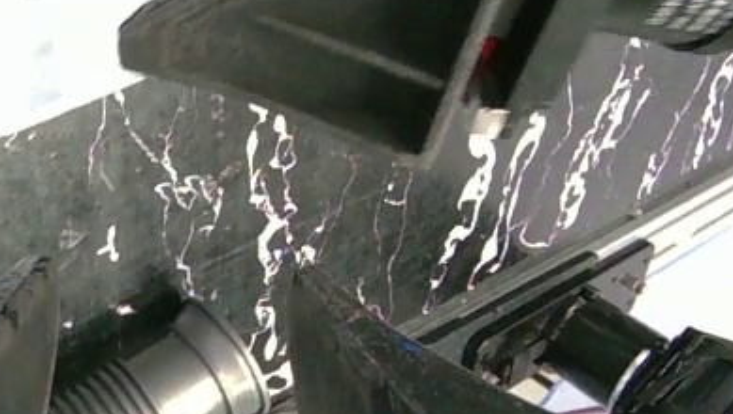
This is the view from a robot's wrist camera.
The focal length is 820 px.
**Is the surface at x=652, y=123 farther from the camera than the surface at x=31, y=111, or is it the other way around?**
The surface at x=652, y=123 is the farther one.

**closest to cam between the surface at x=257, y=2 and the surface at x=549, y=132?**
The surface at x=257, y=2, it seems.

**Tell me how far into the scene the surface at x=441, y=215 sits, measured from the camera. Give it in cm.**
It's 45.2 centimeters away.

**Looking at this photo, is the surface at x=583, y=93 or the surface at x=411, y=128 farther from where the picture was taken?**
The surface at x=583, y=93 is deeper.

